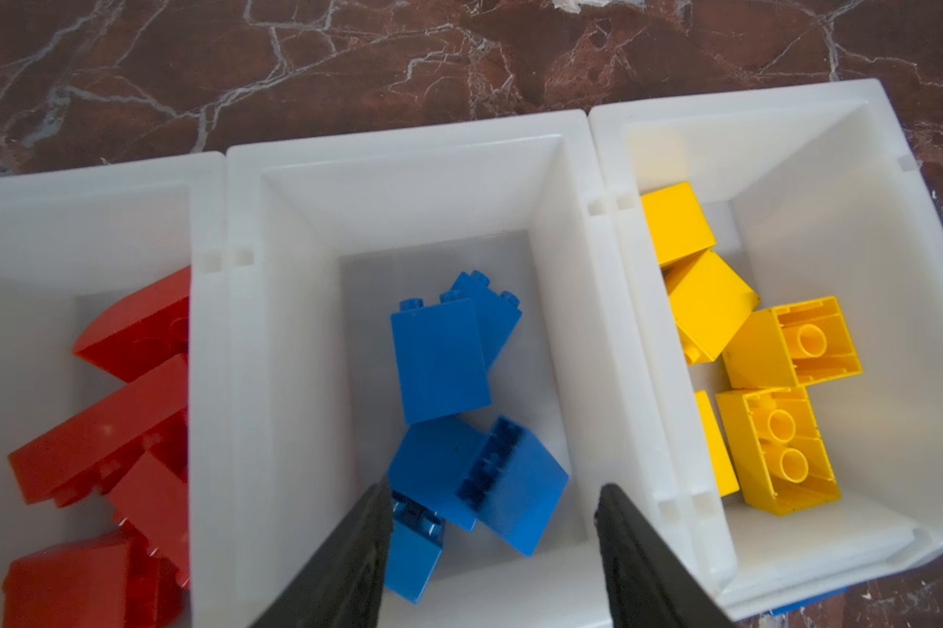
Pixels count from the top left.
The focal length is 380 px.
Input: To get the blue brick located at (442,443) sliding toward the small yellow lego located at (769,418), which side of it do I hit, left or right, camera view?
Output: Left.
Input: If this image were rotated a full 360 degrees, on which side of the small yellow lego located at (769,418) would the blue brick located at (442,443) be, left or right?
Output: Left.
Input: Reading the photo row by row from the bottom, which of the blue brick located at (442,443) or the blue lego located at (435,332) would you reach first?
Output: The blue brick.
